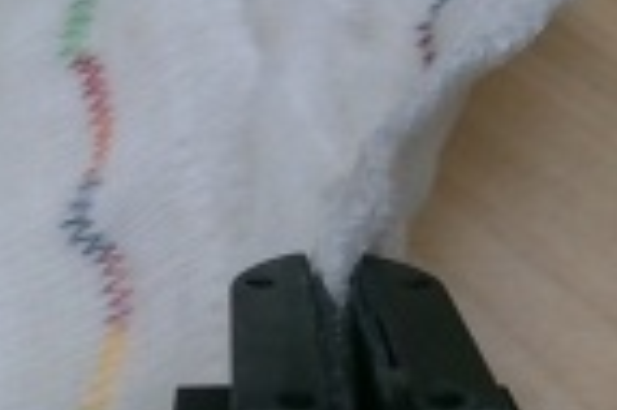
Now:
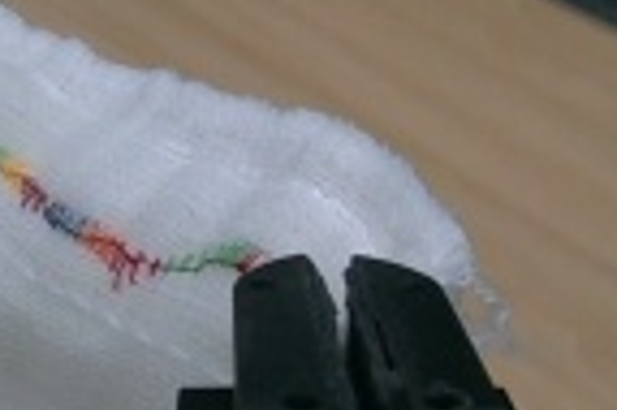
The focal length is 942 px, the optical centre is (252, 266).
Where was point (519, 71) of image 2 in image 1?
out of view
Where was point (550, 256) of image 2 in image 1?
out of view
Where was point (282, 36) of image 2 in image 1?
out of view
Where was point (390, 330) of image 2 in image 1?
on the gripper
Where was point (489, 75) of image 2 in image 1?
out of view
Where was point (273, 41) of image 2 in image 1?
out of view
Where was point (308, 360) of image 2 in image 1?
on the gripper
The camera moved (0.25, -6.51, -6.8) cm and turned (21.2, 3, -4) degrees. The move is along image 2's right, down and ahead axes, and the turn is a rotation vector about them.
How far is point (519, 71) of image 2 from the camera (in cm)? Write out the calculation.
In image 1: out of view, so can't triangulate
Depth by eye ≈ 41.7 cm
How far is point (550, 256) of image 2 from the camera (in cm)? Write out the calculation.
In image 1: out of view, so can't triangulate
Depth by eye ≈ 33.9 cm
